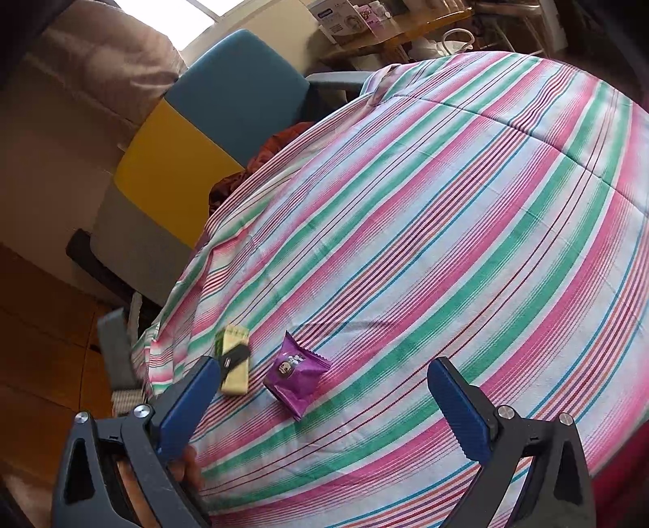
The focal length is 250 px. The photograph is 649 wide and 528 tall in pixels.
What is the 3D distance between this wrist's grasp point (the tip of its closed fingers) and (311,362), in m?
0.065

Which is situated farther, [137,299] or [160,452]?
[137,299]

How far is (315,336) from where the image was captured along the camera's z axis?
0.730ft

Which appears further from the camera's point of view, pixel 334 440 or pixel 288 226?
pixel 288 226

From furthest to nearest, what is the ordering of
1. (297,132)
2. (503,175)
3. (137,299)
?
(137,299) → (297,132) → (503,175)

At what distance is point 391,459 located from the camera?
0.137 meters

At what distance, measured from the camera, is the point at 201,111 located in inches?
23.65

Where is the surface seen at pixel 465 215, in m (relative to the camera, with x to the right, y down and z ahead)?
(0.119, -0.056, 0.179)

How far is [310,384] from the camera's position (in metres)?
0.190

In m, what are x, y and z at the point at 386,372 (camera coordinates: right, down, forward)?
(0.046, 0.065, 0.170)

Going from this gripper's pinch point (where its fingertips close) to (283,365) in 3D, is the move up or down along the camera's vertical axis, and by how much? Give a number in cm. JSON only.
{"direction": "down", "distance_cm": 2.8}

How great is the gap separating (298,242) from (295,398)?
173 millimetres

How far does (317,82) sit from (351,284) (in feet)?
2.425

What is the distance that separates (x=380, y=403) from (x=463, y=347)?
70mm

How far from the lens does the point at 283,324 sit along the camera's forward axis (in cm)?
25.1

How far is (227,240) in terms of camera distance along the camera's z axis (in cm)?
36.8

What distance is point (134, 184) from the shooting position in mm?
669

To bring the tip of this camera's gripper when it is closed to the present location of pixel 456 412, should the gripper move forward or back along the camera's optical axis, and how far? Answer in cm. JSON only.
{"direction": "back", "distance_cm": 5.2}

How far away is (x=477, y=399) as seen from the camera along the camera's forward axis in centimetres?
7.1

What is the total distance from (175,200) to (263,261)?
68.5 cm

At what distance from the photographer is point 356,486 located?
5.43 inches

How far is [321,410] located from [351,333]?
70 mm

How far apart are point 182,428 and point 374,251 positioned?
0.651 ft

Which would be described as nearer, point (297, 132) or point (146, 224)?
point (297, 132)

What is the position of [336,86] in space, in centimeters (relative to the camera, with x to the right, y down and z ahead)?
(3.7, -53.1, 51.9)

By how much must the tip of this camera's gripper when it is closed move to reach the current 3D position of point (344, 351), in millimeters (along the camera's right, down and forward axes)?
(17, 19, 69)

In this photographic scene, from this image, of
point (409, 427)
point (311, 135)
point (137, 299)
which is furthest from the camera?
point (137, 299)
